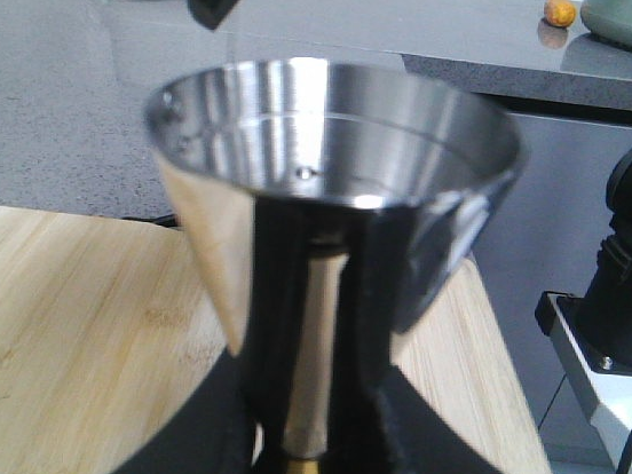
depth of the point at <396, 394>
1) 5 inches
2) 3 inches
2
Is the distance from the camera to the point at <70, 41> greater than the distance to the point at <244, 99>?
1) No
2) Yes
2
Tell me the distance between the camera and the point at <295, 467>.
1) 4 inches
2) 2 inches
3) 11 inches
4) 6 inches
1
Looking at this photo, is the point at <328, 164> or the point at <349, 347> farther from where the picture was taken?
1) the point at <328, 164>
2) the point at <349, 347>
1
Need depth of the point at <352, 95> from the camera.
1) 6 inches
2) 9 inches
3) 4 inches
3
